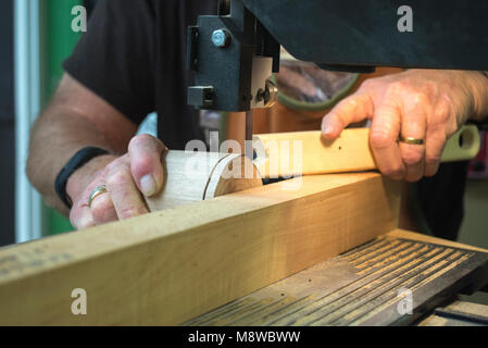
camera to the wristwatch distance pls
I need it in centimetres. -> 111.0 centimeters
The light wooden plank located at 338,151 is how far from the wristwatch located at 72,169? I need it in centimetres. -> 33.8 centimeters
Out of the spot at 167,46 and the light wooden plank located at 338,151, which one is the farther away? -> The spot at 167,46
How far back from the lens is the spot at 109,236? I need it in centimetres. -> 70.3 centimeters
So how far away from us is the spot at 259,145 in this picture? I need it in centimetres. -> 92.6 centimeters
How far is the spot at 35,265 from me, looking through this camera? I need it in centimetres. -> 64.6 centimeters
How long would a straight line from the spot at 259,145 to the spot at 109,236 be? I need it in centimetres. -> 26.8 centimeters
